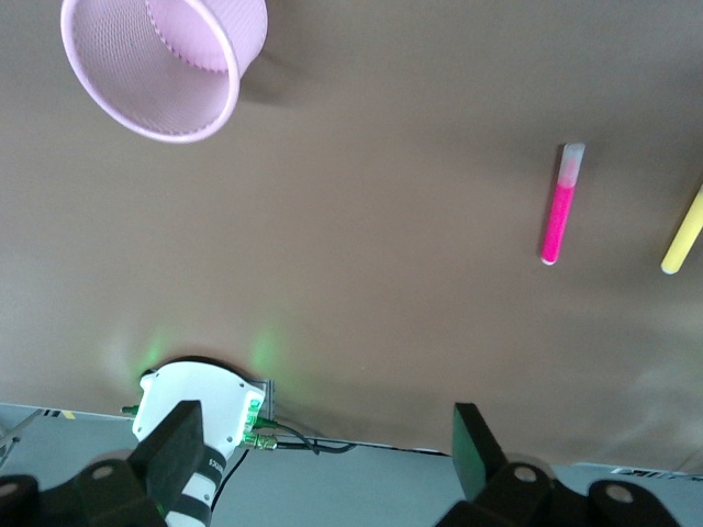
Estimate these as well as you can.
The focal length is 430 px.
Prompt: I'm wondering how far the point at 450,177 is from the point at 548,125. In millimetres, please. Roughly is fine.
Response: 86

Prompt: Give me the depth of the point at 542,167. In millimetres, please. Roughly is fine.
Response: 363

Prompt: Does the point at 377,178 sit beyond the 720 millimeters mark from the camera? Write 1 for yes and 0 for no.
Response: 0

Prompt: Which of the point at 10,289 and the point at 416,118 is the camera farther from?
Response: point at 10,289

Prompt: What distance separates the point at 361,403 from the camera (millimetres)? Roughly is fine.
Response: 688

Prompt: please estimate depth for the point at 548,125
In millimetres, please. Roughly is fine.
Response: 336

